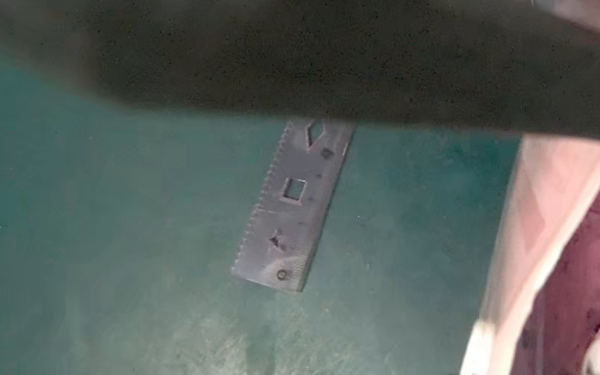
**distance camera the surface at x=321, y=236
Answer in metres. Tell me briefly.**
Approximately 0.232 m.

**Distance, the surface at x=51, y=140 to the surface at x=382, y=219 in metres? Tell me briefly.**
Approximately 0.176 m.

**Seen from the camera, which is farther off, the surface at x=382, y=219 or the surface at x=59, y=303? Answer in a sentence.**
That's the surface at x=59, y=303.

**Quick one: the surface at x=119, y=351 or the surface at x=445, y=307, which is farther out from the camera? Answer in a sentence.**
The surface at x=119, y=351 lies farther out.

